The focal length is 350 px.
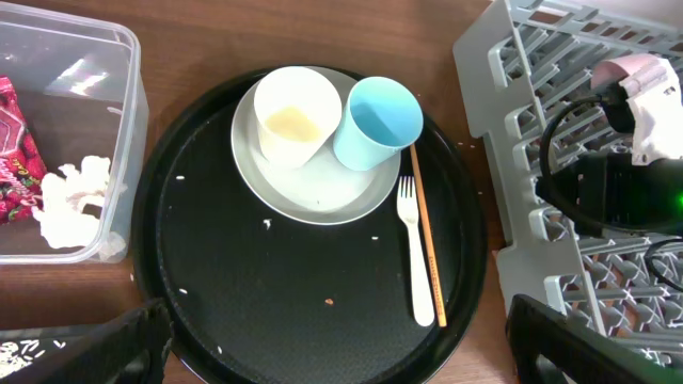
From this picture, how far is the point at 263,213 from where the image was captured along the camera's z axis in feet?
1.151

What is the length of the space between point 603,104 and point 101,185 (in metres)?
0.436

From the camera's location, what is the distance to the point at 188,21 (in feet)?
1.325

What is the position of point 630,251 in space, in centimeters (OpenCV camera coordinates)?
(37.4, 7.6, 44.4)

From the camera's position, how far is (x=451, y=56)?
0.510m

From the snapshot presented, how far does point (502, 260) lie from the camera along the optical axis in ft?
1.355

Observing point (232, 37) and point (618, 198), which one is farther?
point (232, 37)

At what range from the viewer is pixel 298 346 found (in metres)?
0.320

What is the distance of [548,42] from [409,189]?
33.1 centimetres

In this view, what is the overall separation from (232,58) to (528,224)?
38.7 cm

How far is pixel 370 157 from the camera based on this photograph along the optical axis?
34.4 cm

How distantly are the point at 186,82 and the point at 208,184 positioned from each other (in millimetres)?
121

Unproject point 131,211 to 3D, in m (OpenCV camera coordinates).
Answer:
(-0.185, 0.017, 0.303)

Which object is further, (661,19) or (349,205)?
(661,19)

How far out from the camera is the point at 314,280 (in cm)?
34.4

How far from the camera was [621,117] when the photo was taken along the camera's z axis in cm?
27.7

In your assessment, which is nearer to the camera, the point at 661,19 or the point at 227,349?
the point at 227,349
